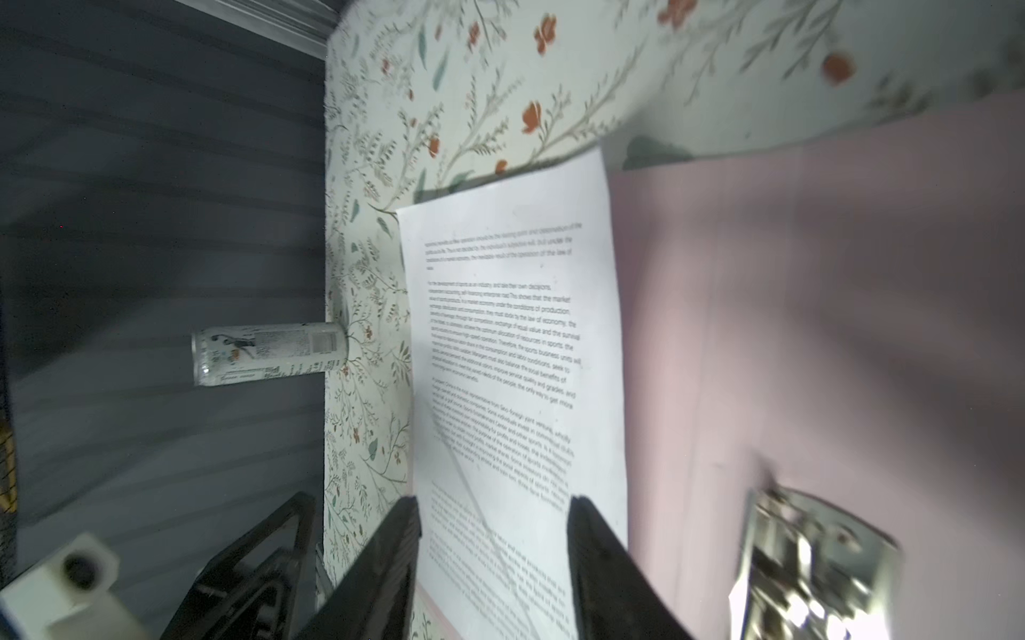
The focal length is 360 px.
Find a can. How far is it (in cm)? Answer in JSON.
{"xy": [251, 352], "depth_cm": 37.4}
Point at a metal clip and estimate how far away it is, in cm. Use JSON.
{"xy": [817, 576], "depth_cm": 11.5}
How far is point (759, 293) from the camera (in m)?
0.125
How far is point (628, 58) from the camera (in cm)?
16.0
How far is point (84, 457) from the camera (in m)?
0.406
